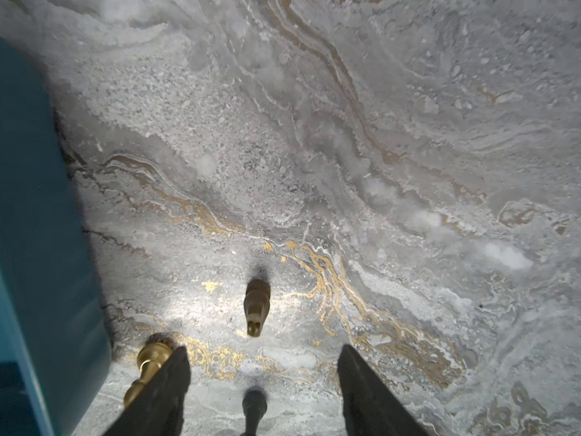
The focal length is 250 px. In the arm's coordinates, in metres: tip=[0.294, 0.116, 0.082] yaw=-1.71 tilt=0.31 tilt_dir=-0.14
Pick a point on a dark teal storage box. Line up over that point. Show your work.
Dark teal storage box: at (42, 373)
Where the gripper would land: (267, 294)
Error right in the image ≈ -0.101 m
Error up in the image ≈ -0.017 m
Image right, in the arm's axes = (cos(yaw), sin(yaw)) = (cos(-1.71), sin(-1.71)) = (-0.139, -0.990)
Image up, in the arm's axes = (-sin(yaw), cos(yaw)) = (0.990, -0.139)
Move = error right × image right + error up × image up = -0.101 × (-0.139, -0.990) + (-0.017) × (0.990, -0.139) = (-0.003, 0.102) m
Target = tip + move = (0.294, 0.116) + (-0.003, 0.102) = (0.291, 0.218) m
Length of the move = √((-0.003)² + 0.102²) = 0.102 m
Lined up to begin with (within 0.02 m)? 0.102 ≥ 0.02, so no
